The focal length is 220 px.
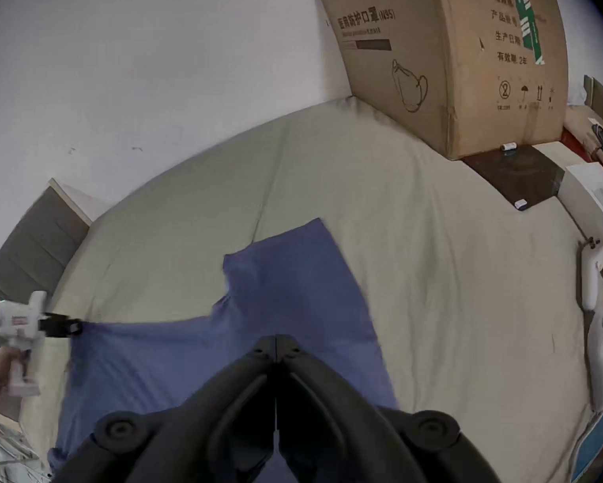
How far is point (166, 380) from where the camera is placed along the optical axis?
8.94 inches

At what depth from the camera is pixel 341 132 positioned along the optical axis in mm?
542

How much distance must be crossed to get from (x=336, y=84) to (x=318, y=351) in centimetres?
90.3

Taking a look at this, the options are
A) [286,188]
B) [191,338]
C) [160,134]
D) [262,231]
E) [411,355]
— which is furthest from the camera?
[160,134]

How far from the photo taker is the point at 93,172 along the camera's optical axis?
0.744 m

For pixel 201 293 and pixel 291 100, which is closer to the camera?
pixel 201 293

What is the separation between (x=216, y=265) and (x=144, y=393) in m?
0.236

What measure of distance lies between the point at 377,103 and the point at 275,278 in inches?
24.34

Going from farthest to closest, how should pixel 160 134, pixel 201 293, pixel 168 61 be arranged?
pixel 160 134 > pixel 168 61 > pixel 201 293

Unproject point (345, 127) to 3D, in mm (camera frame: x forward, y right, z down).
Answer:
(555, 125, -305)

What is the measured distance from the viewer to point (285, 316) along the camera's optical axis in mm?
256

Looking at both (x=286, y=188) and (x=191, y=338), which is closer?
(x=191, y=338)

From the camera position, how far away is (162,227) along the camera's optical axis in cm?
49.8

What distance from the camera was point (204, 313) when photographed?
0.946 ft

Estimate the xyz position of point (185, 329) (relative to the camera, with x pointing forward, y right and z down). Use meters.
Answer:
(0.277, -0.163, 0.127)

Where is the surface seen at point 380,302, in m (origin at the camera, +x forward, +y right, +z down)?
(0.237, 0.089, 0.067)

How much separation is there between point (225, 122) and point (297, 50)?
39.9 cm

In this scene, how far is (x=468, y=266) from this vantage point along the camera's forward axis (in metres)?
0.229

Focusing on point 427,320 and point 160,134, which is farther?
point 160,134

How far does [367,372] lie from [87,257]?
3.216 ft

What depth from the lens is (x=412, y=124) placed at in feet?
1.481

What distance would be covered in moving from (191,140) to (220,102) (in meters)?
0.204

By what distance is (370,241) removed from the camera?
11.63 inches
